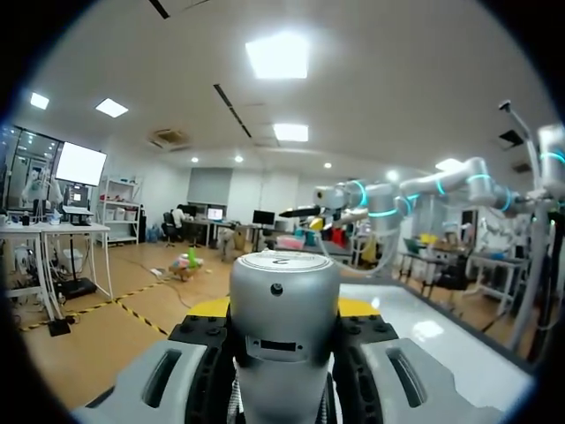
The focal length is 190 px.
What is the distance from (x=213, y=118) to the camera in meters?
2.771

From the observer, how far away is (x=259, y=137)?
138.59 inches

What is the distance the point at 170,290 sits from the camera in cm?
185.1

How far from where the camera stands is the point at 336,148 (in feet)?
12.089

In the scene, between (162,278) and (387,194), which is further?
(162,278)

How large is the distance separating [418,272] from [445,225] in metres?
1.878

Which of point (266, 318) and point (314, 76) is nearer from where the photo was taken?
point (266, 318)

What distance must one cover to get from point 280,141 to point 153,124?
107.48 inches

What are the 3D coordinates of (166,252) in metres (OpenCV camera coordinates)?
(-2.644, 0.746, 3.452)

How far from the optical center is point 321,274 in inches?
2.82

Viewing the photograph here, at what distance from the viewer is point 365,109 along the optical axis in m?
2.181

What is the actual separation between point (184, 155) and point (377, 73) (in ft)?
15.543

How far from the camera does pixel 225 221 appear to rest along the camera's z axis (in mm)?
4916

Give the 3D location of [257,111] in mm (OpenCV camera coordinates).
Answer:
(-466, -1678, 2586)

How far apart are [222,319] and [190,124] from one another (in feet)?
12.590

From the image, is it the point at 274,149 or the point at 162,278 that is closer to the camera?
the point at 162,278

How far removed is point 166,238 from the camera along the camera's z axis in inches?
173.79
